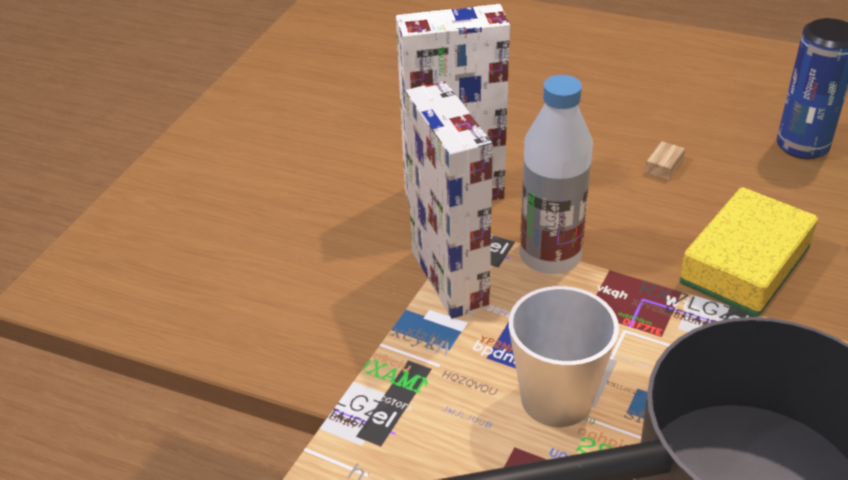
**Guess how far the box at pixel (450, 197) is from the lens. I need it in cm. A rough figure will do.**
Close to 78 cm.

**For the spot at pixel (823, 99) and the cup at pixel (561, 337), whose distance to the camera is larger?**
The farther one is the spot at pixel (823, 99).

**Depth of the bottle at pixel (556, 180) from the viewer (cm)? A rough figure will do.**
The bottle at pixel (556, 180) sits about 84 cm away.

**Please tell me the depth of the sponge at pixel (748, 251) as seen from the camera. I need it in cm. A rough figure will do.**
It's roughly 87 cm from the lens.

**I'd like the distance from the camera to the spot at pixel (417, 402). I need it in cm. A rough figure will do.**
Maybe 80 cm.

